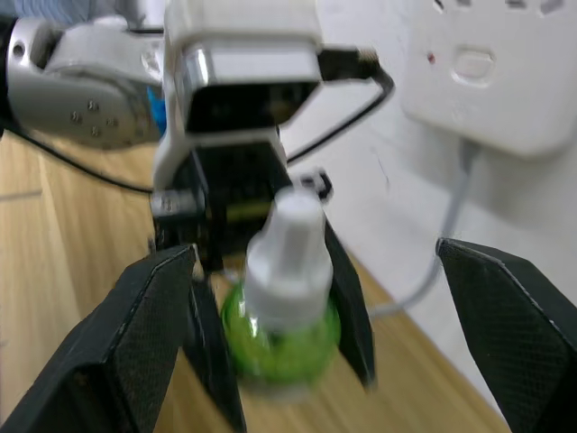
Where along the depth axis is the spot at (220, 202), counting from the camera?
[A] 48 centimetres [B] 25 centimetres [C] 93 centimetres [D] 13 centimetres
[D]
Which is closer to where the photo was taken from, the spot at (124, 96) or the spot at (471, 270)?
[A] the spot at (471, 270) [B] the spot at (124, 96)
[A]
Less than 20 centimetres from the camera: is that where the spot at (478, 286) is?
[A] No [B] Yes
[B]
